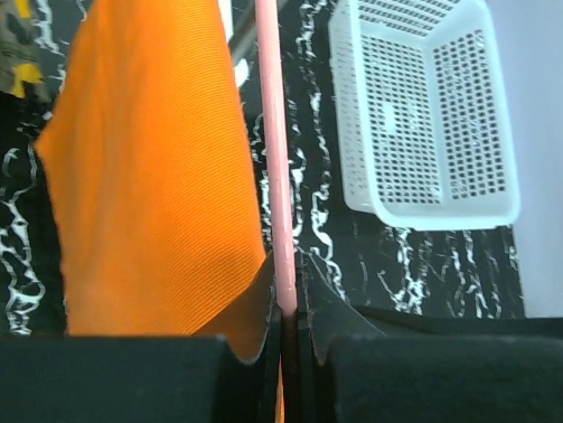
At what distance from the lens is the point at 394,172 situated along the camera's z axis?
62.7cm

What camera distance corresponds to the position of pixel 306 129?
0.57 meters

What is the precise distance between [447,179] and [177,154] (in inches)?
22.31

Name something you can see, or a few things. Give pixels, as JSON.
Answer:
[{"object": "pink hanger", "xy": [273, 104]}]

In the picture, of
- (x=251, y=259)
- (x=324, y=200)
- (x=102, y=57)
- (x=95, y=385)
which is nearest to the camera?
(x=95, y=385)

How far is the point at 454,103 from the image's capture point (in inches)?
26.06

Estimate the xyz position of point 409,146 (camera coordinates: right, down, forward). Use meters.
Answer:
(0.192, -0.099, 0.649)

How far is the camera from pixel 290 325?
10.2 cm

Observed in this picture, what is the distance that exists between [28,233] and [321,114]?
372 mm

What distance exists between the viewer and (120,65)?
216 mm

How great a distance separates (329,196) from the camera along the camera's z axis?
57.4cm

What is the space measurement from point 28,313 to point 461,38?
26.46 inches

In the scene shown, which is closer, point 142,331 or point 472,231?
point 142,331

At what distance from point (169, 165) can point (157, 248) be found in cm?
3.5

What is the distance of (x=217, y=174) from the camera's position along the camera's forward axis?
0.18 meters

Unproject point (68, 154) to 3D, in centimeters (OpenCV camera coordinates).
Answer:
(-14.8, -3.9, 30.8)

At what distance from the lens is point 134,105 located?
0.653 ft

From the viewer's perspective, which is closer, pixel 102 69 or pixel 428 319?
pixel 428 319
